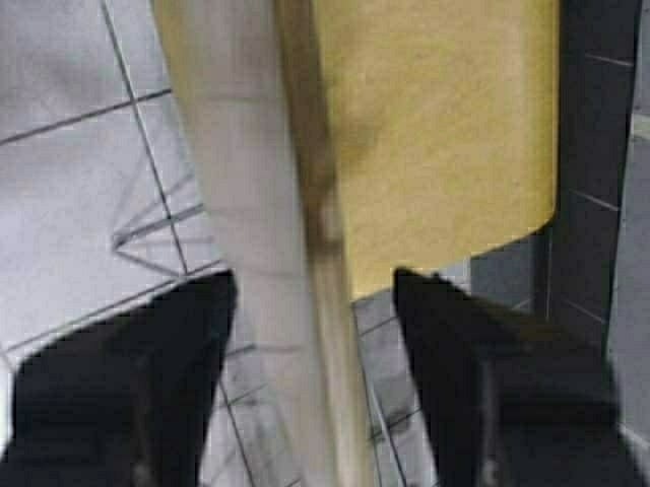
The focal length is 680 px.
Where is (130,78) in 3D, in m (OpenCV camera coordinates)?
(-0.251, -0.240, 0.871)

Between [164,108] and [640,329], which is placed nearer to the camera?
[164,108]

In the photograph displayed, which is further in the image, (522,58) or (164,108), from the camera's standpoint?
(164,108)

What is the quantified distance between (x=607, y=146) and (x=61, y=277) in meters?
0.961

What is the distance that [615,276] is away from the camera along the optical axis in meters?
1.339

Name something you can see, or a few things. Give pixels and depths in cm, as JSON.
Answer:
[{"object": "tiled floor", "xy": [82, 202], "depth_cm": 90.1}]

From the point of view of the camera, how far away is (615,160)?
1.230m

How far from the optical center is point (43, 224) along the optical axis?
0.885 meters

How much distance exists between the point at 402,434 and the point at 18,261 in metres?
0.800

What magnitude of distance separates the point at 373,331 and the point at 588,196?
51.0 centimetres

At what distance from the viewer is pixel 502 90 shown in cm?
63.2

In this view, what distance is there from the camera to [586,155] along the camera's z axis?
1.273m

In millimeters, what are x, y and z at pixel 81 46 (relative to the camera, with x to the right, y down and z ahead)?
(-299, -268, 828)

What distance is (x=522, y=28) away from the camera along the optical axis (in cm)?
61.9

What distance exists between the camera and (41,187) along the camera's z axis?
0.867 metres

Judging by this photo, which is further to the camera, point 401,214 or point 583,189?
point 583,189

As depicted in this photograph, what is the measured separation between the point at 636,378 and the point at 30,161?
4.011 ft

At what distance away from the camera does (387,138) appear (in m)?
0.633
